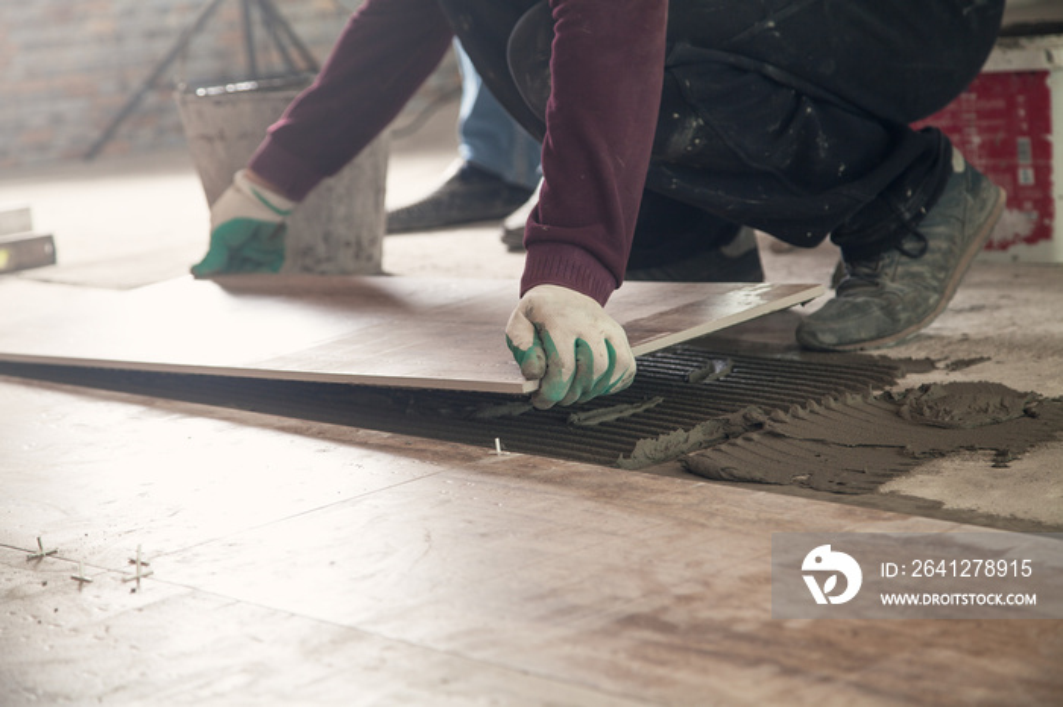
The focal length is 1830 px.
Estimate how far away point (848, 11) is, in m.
2.04
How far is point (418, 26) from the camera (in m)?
2.23
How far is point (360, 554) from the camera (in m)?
1.57
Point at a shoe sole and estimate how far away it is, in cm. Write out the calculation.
Pixel: (948, 284)
Opposite edges: (852, 351), (1006, 194)
Span in the image = √((1006 - 852)² + (351 - 194)²) = 220 px
True span ≈ 25.7 cm
Distance from the camera = focal length · true span / span in the image = 1830 · 25.7 / 220 = 213.8 cm
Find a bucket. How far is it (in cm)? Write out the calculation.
Pixel: (324, 210)
Opposite edges: (182, 90), (381, 255)
Span in the image = √((381 - 182)² + (255 - 90)²) = 259 px
True span ≈ 36.4 cm
Distance from the camera = focal length · true span / span in the image = 1830 · 36.4 / 259 = 257.2 cm
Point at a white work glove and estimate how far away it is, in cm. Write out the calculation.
Pixel: (568, 346)
Opposite edges: (517, 305), (623, 389)
Span in the image = √((623 - 517)² + (389 - 305)²) = 135 px
True span ≈ 12.9 cm
Distance from the camera = focal length · true span / span in the image = 1830 · 12.9 / 135 = 174.9 cm
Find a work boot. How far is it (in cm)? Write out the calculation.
Pixel: (910, 270)
Opposite edges: (816, 349), (998, 187)
Span in the image = √((998 - 816)² + (349 - 187)²) = 244 px
True span ≈ 28.1 cm
Distance from the camera = focal length · true span / span in the image = 1830 · 28.1 / 244 = 210.8 cm
